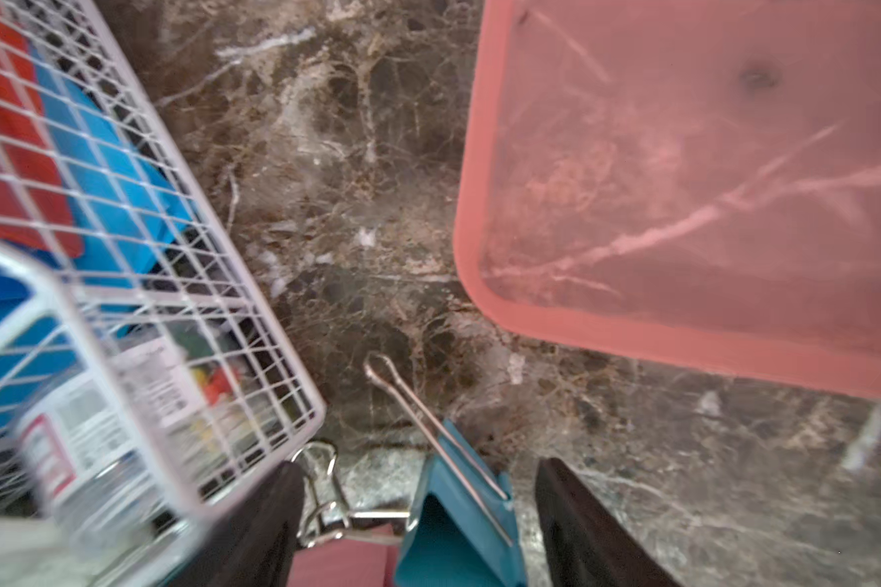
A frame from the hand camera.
Operator: does the gripper need to shift right to line up with the marble
[A] Yes [B] No
Robot: B
Operator: Vertically, in the tool's frame, how far is it from the tool tip's line to the marble?
[A] up by 0.095 m [B] down by 0.095 m
Robot: A
Operator: Depth to the marble, please.
[A] 0.071 m [B] 0.144 m
Robot: B
